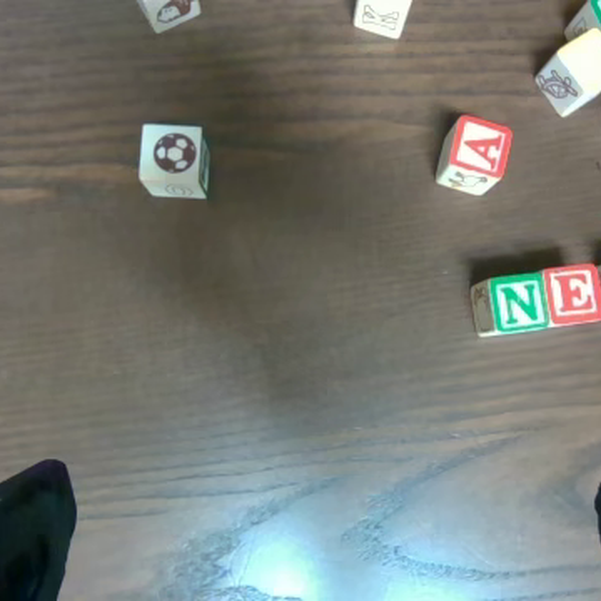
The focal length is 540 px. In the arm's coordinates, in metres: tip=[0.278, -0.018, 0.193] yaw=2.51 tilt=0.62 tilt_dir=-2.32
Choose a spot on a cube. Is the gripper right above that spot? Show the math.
Cube: pixel (585, 65)
Spot straight below the gripper: (297, 420)
Offset right in the image ≈ 0.154 m
Offset up in the image ≈ 0.194 m
Image right, in the arm's axes = (cos(yaw), sin(yaw)) = (cos(2.51), sin(2.51)) = (-0.807, 0.590)
Image up, in the arm's axes = (-sin(yaw), cos(yaw)) = (-0.590, -0.807)
Move = offset right * image right + offset up * image up = 0.154 * (-0.807, 0.590) + 0.194 * (-0.590, -0.807) = (-0.239, -0.066) m
New position = tip + move = (0.278, -0.018) + (-0.239, -0.066) = (0.039, -0.084) m
Length of the move = sqrt((-0.239)^2 + (-0.066)^2) = 0.248 m
Lined up (within 0.02 m)? 0.248 >= 0.02, so no
